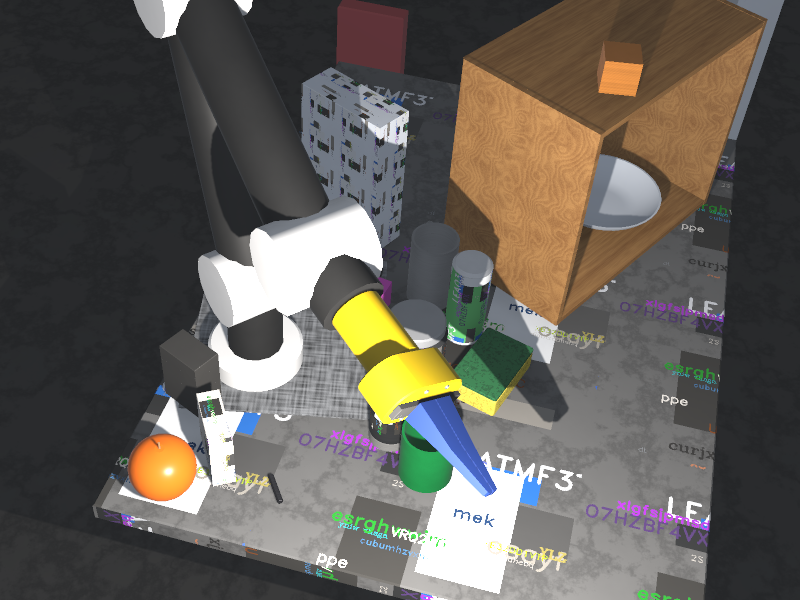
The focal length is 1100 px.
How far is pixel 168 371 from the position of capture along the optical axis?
1353mm

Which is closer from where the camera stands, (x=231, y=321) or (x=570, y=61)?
(x=231, y=321)

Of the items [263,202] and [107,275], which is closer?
[263,202]

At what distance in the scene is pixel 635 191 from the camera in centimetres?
171.2

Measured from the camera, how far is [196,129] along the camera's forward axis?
1217 millimetres

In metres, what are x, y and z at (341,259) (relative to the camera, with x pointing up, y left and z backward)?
(0.039, 0.057, -1.070)

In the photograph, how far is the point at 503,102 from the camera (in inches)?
54.24

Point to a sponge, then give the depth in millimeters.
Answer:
(492,370), 1411 millimeters

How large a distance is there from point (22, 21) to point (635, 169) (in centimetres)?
245.9

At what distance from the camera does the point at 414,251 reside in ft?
4.826

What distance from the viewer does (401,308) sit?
1.375 metres

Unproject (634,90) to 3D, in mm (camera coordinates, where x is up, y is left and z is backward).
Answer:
(257, -288, -1348)

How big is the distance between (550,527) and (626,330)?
354 millimetres

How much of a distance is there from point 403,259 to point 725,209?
1.734ft

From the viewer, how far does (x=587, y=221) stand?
5.466 feet

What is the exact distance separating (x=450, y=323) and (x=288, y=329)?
215 mm

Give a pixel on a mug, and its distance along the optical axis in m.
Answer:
(431, 266), 1.469 m

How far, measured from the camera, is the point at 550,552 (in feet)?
4.154

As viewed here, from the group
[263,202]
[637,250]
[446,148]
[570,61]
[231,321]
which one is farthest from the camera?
[446,148]
